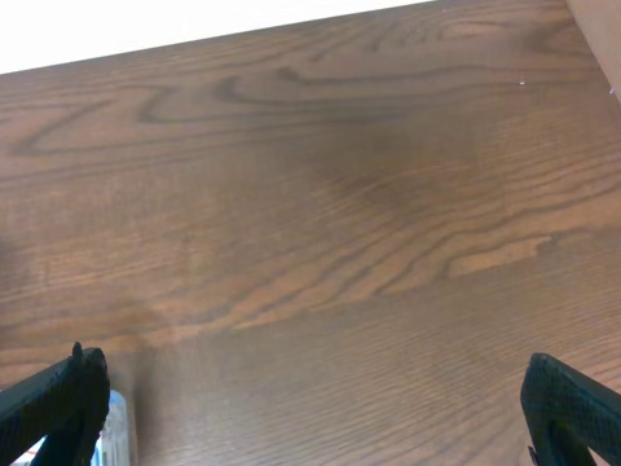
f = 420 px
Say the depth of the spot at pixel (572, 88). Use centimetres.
50.4 cm
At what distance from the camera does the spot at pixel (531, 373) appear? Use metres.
0.093 m
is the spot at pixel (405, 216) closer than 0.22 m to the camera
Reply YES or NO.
NO
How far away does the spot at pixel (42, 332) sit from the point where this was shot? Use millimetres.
400 mm
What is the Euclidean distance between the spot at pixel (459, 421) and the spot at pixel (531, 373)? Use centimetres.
33.7 cm
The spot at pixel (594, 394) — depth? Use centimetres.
7.3 cm
